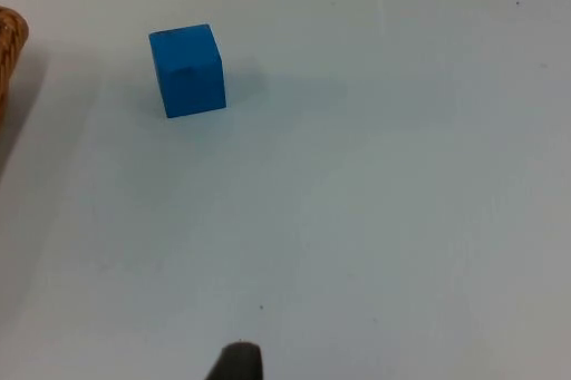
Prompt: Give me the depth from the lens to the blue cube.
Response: approx. 0.537 m

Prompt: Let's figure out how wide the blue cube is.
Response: approx. 0.050 m

